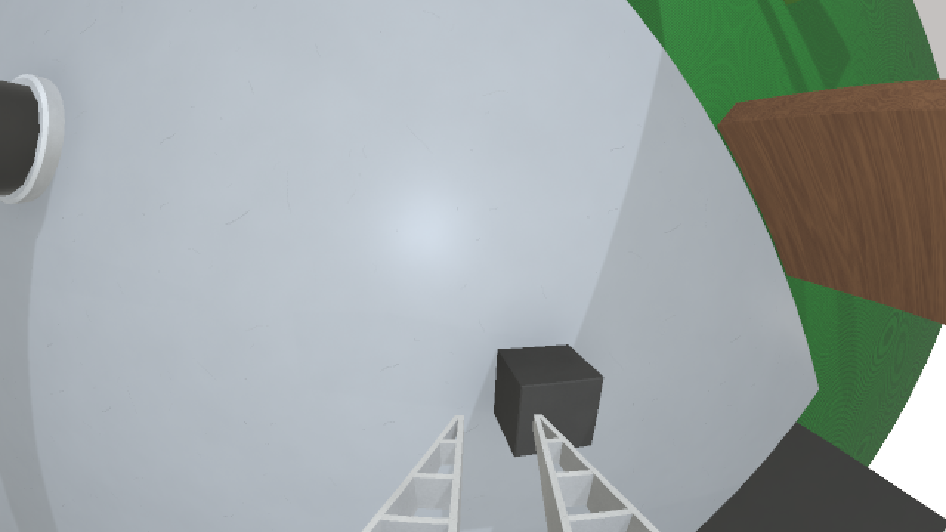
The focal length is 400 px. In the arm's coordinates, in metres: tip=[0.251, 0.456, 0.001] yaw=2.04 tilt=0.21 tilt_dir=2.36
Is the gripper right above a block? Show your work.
Block: at (547, 393)
Going straight down, the gripper lands at: (469, 358)
Offset right in the picture ≈ 0.032 m
Offset up in the picture ≈ -0.002 m
Picture right, in the arm's axes = (cos(yaw), sin(yaw)) = (cos(2.04), sin(2.04)) = (-0.452, 0.892)
Picture up, in the arm's axes = (-sin(yaw), cos(yaw)) = (-0.892, -0.452)
Move = offset right * picture right + offset up * picture up = 0.032 * (-0.452, 0.892) + (-0.002) * (-0.892, -0.452) = (-0.013, 0.029) m
Target = tip + move = (0.251, 0.456) + (-0.013, 0.029) = (0.238, 0.485) m
Length of the move = sqrt((-0.013)^2 + 0.029^2) = 0.032 m
Lined up (within 0.02 m)? 0.032 >= 0.02, so no
